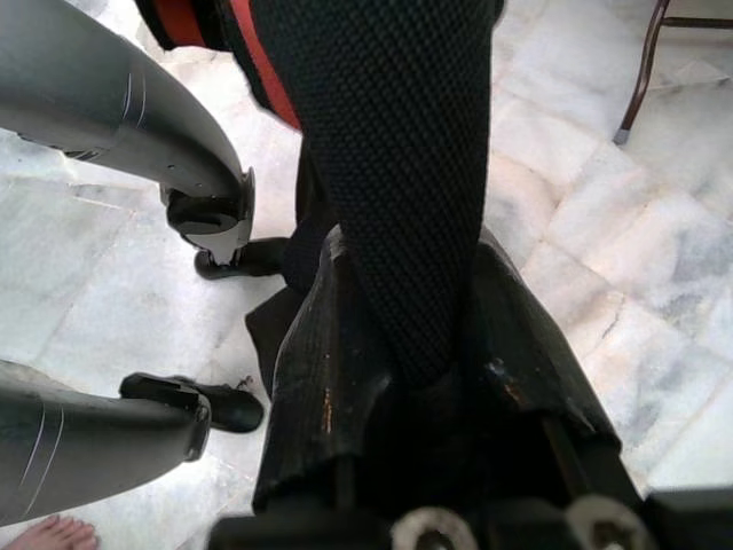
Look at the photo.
The distance between the lens and the spot at <583, 340> is 81.2 centimeters.
The distance between the lens and the spot at <609, 284> is 84.3 centimeters.
Measured from the camera, the spot at <680, 339> is 81.2 centimeters away.
Looking through the camera, the spot at <551, 330> is about 6.1 centimeters away.
